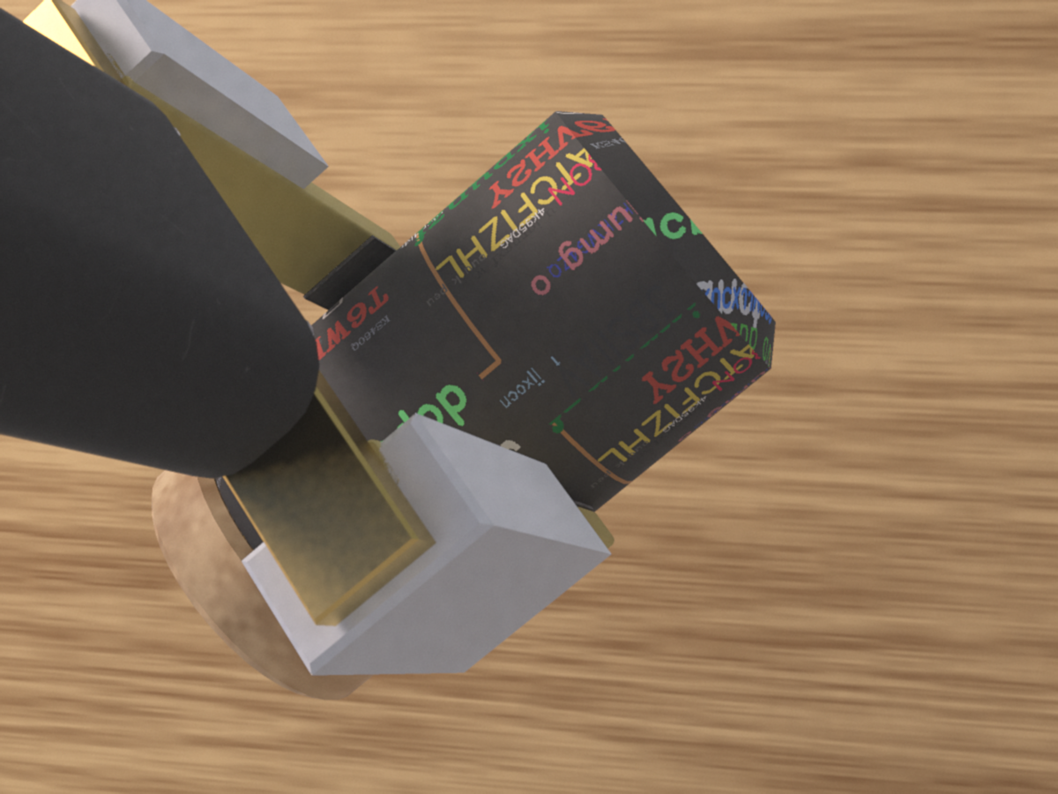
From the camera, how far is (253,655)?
0.252m

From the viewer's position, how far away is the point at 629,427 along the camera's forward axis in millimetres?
244

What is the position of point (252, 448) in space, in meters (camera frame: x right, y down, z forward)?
(-0.032, 0.006, 0.167)

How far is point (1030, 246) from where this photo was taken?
0.577 metres

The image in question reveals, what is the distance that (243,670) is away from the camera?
0.680 meters

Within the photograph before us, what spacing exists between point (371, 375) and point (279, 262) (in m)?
0.028

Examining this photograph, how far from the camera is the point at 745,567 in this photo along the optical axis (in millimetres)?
626

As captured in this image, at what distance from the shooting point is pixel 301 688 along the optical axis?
259 millimetres

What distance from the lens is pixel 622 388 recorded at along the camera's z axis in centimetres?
23.9

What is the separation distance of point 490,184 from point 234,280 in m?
0.099

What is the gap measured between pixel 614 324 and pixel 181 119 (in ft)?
0.248

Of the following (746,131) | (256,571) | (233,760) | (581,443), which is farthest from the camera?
(233,760)

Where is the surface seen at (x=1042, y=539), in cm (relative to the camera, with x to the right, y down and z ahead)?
(21.7, 6.0, 60.1)

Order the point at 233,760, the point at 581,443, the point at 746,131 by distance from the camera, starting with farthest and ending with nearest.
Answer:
the point at 233,760 → the point at 746,131 → the point at 581,443

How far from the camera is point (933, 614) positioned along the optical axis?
2.021 feet

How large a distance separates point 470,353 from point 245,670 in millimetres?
480

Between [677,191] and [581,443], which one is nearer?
[581,443]

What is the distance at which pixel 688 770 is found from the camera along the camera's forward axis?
651 millimetres

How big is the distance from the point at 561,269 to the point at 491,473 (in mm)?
60

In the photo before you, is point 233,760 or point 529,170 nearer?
point 529,170

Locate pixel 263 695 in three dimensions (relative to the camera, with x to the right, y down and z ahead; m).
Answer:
(-0.127, 0.143, 0.681)

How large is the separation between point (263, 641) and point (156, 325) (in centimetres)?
12.4

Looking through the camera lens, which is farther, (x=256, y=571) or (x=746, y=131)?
(x=746, y=131)
